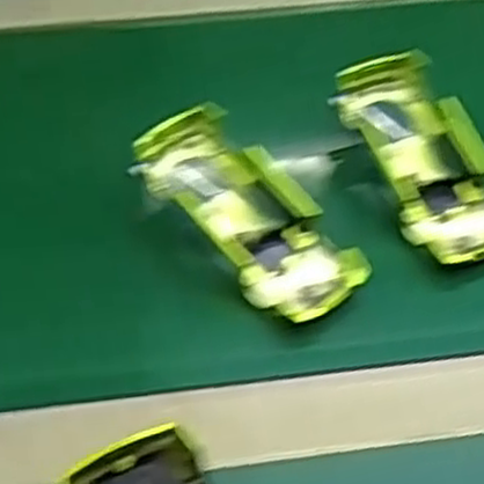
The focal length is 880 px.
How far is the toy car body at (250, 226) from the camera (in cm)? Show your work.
Edge pixels: (169, 117), (353, 292)
Physical span: about 13.5 cm
Span in pixels = sqrt((353 - 169)^2 + (292 - 117)^2) = 254 px
Depth = focal length * physical span / span in pixels = 880 * 13.5 / 254 = 46.8 cm
